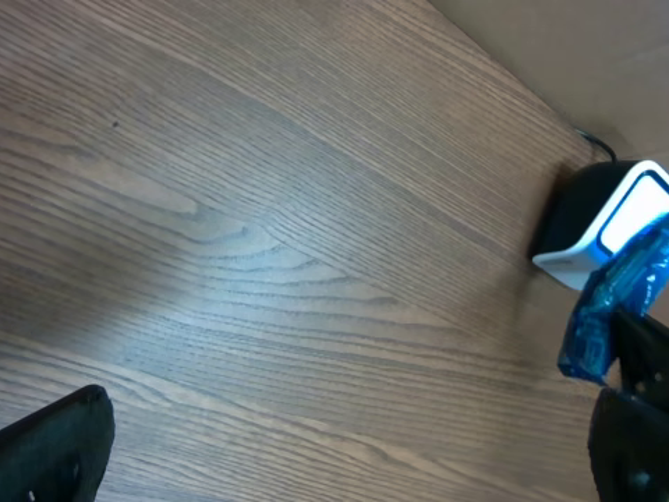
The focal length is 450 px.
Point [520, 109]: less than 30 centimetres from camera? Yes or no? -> No
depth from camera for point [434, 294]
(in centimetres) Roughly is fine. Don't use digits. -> Forty-two centimetres
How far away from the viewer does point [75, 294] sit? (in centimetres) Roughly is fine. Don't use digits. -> Twenty-nine centimetres
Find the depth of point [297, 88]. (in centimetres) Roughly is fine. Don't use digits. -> Thirty-five centimetres
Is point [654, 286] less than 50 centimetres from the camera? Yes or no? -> Yes
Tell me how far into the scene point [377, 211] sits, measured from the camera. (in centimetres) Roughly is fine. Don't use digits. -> Thirty-nine centimetres
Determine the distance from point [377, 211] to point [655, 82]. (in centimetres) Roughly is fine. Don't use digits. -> Twenty-eight centimetres
